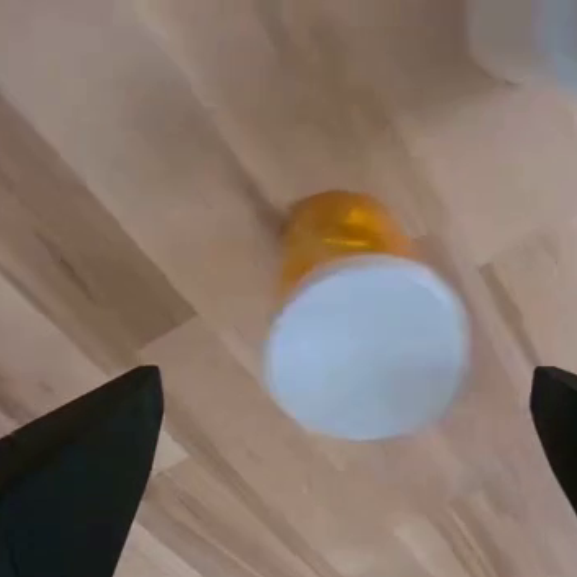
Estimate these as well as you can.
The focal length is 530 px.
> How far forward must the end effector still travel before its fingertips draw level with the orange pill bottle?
9mm
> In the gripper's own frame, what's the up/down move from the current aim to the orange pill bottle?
up: 11mm
